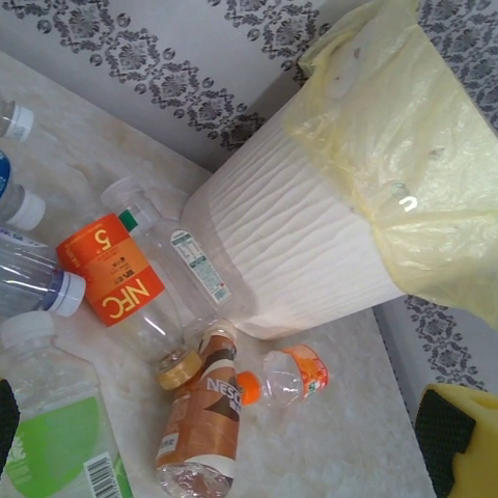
In gripper coordinates, how is the green-label bottle near (58,446) offset from the fingertips?
A: left by 8.6 cm, up by 12.3 cm and forward by 8.4 cm
B: right by 8.6 cm, down by 12.3 cm and forward by 8.4 cm
C: left by 8.6 cm, down by 12.3 cm and forward by 8.4 cm
D: right by 8.6 cm, up by 12.3 cm and forward by 8.4 cm
C
